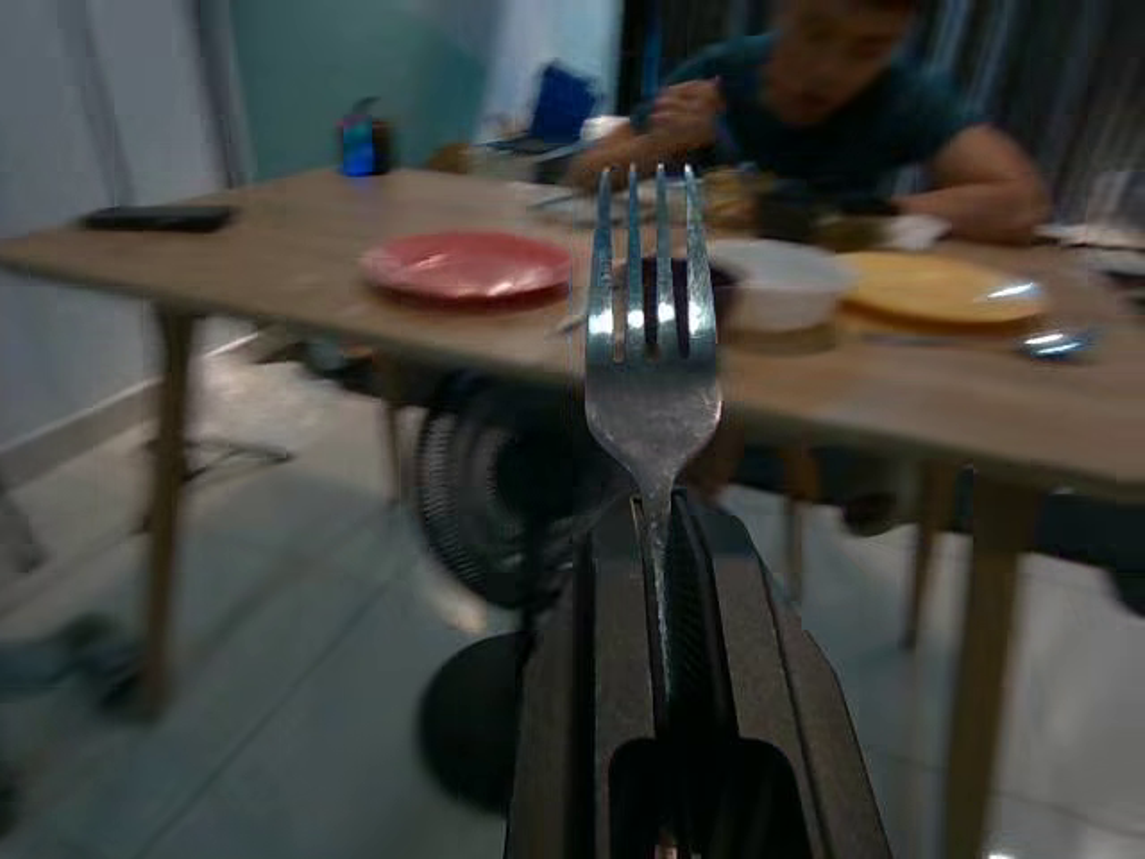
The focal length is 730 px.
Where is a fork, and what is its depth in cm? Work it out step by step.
Position in the image: (653, 401)
Edges: (585, 407), (720, 407)
Span in pixels = 720 - 585 = 135 px
Real span ≈ 2.2 cm
Depth = focal length * real span / span in pixels = 730 * 2.2 / 135 = 11.9 cm
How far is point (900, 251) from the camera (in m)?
0.843
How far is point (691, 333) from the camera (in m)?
0.128
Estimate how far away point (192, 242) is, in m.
0.770
